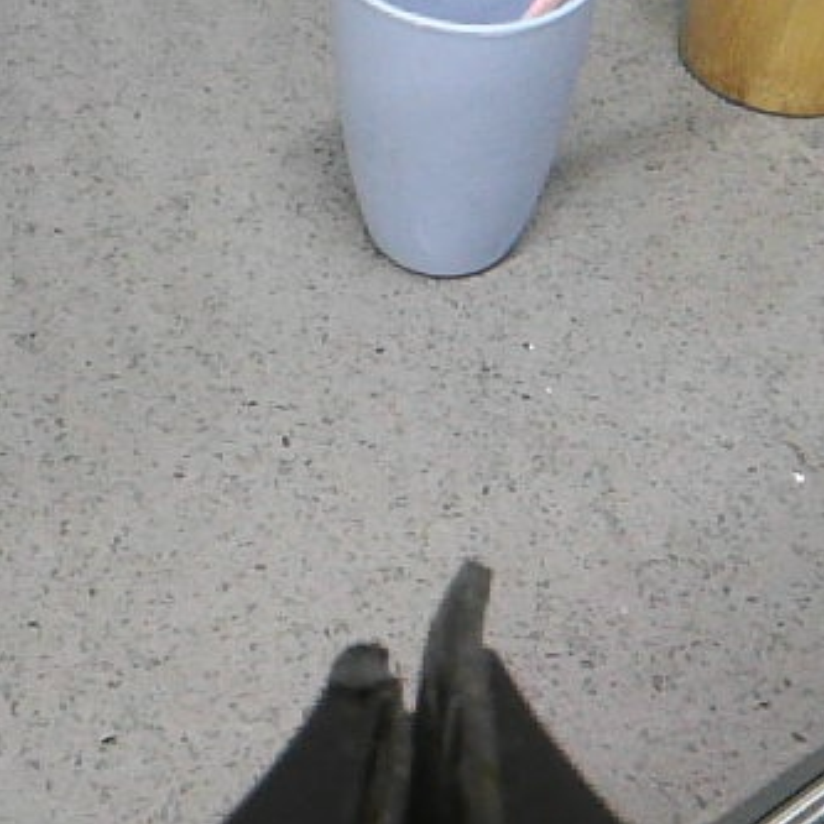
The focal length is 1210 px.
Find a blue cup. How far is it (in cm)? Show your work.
Position in the image: (456, 90)
Endpoints: (340, 97), (570, 97)
Span in the image = 570 − 340 = 230 px
Actual span ≈ 6.8 cm
Depth = focal length × actual span / span in the image = 1210 × 6.8 / 230 = 35.8 cm
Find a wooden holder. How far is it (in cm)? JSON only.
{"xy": [802, 3], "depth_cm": 43.3}
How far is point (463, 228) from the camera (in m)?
0.386
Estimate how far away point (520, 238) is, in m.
0.423
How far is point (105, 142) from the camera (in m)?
0.443
